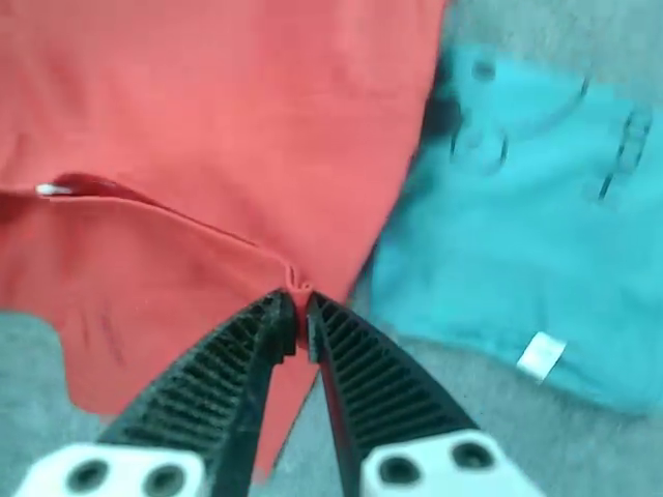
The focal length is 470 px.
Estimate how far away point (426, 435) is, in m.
0.083
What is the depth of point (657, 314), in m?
0.225
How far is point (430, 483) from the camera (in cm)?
7.1
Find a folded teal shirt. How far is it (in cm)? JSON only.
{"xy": [539, 239], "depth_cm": 22.5}
